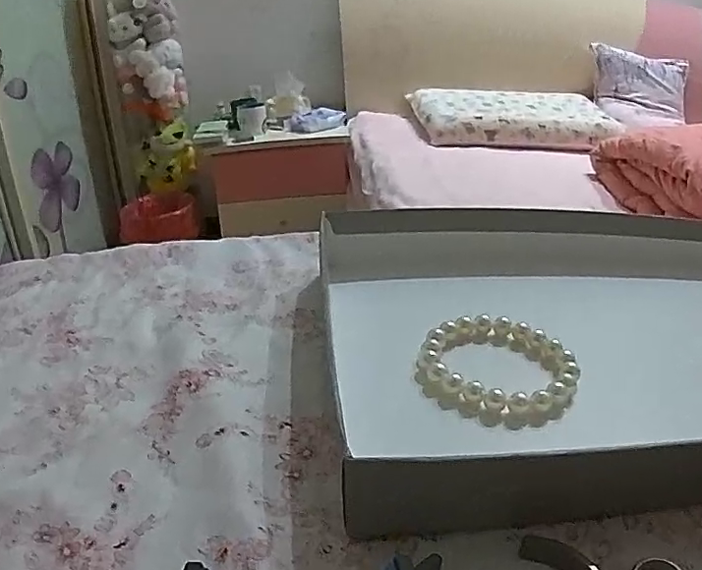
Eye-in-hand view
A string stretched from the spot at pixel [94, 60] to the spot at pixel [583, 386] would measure 2.14 m.
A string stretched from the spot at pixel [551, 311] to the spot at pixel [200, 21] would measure 2.06 m.
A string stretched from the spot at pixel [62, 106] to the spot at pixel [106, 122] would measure 0.33 m.
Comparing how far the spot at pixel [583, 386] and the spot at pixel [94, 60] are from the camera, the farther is the spot at pixel [94, 60].
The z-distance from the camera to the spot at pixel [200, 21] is 2.01 m.
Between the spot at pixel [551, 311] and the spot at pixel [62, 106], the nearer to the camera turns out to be the spot at pixel [551, 311].
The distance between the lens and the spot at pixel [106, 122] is 2.06 m.
